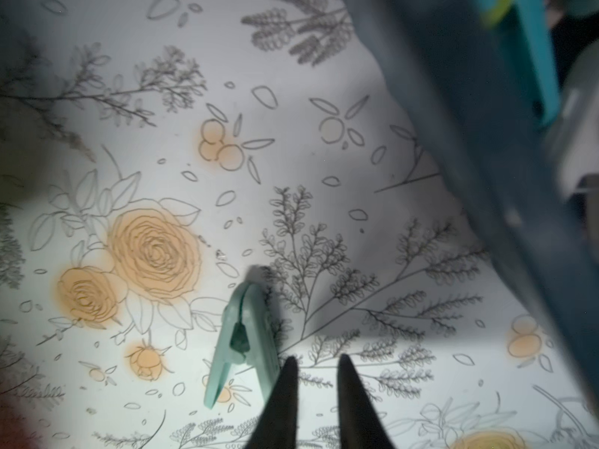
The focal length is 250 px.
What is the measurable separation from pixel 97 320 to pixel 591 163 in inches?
7.36

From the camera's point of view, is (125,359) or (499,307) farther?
(125,359)

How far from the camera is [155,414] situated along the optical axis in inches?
5.37

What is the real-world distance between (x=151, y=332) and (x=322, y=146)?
0.110 meters

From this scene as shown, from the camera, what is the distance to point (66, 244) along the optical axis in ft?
0.367

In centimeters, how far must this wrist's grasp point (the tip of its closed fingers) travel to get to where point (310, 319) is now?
1.8

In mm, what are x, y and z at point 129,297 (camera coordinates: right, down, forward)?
(-74, 30, 116)

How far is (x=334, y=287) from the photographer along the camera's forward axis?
10.1cm

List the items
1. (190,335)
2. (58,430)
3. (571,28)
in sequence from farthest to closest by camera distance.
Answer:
(58,430)
(190,335)
(571,28)

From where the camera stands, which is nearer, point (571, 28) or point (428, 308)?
point (571, 28)

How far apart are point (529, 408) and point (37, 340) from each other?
0.234 metres

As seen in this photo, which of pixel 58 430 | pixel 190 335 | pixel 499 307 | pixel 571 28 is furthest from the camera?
pixel 58 430

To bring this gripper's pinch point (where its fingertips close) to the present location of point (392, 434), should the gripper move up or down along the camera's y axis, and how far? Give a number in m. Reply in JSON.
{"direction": "down", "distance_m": 0.045}

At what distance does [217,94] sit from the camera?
8.6cm

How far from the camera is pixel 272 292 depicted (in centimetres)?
10.5

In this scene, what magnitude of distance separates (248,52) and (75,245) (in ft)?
0.334

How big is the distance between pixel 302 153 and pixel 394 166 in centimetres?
3.2

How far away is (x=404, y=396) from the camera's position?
0.112 metres

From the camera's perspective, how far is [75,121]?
3.75 inches

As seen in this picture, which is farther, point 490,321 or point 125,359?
point 125,359

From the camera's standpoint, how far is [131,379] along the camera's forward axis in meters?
0.131

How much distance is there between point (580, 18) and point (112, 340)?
20.4cm

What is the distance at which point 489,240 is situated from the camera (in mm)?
84

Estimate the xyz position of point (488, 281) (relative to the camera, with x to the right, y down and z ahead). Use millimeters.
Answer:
(72, 20, 91)

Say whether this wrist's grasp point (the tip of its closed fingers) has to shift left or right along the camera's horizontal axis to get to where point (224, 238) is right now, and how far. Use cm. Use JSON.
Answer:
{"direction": "left", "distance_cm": 3.6}

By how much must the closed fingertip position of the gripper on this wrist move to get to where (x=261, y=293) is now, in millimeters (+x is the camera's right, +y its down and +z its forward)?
(-22, -25, 9)

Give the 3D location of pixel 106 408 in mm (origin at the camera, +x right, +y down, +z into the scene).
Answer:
(-102, 91, 140)
